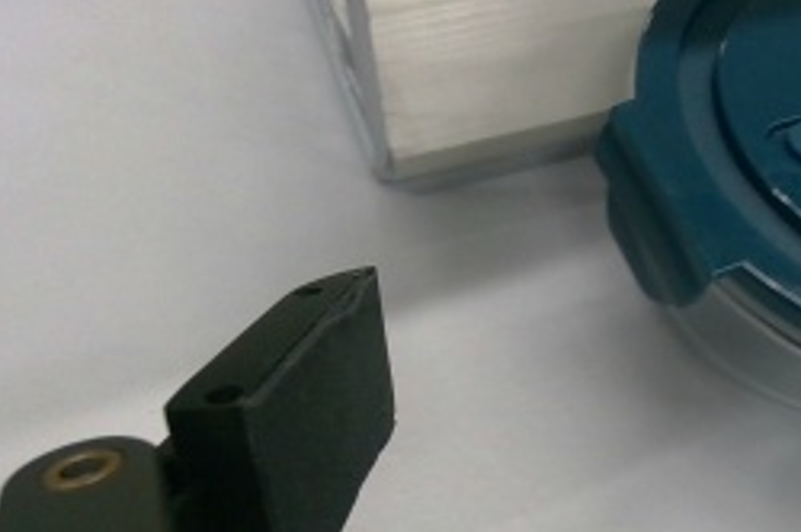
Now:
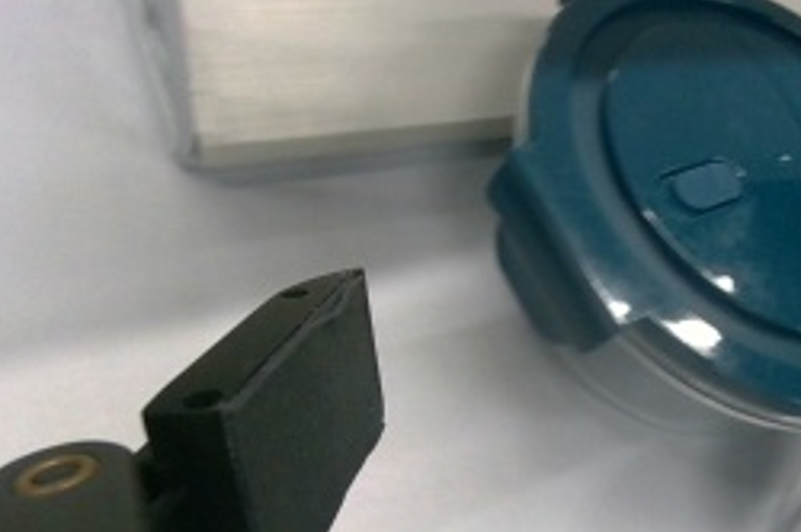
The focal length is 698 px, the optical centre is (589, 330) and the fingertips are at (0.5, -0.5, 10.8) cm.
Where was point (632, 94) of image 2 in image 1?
[746, 50]
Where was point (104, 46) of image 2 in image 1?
[314, 89]
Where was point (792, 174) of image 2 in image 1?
out of view
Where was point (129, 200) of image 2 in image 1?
[336, 218]
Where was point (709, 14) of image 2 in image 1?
out of view
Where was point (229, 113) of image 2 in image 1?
[414, 128]
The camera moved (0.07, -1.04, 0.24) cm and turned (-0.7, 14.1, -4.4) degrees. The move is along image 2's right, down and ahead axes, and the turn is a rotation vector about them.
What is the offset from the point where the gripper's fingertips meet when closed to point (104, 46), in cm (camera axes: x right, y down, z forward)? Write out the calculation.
In image 1: (314, 89)
Lens distortion: small
Corrected for the turn = (314, 89) rotated by (0.7, -14.1, 4.4) degrees = (111, 14)
Parallax in y = 14 − 46 = -32 px
Pixels from centre = 14 − 330 = -316 px
Depth = (focal length × move down − pixels from centre × move ahead) ÷ parallax = (698 × (-1.04) − (-316) × 0.24) ÷ (-32) = (-725.92 − (-75.84)) ÷ (-32) = -650.08 ÷ (-32) = 20.3 cm
Right of the camera ≈ -14.3 cm
Down from the camera ≈ -8.4 cm
From the fingertips = (right, down, depth) − fingertips = (-14.3, -8.4, 20.3) − (0.5, -0.5, 10.8) = (-14.8, -7.9, 9.5) cm
Between the fingers? no
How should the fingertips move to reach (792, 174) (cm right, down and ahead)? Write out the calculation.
In image 1: out of view, so can't triangulate
Depth ≈ 19.6 cm
Right of the camera = (x − centre x) × depth ÷ focal length = (792 − 589) × 19.6 ÷ 698 = 5.7 cm
Down from the camera = (y − centre y) × depth ÷ focal length = (174 − 330) × 19.6 ÷ 698 = -4.4 cm
From the fingertips = (right, down, depth) − fingertips = (5.7, -4.4, 19.6) − (0.5, -0.5, 10.8) = (5.2, -3.9, 8.8) cm
Between the fingers? no
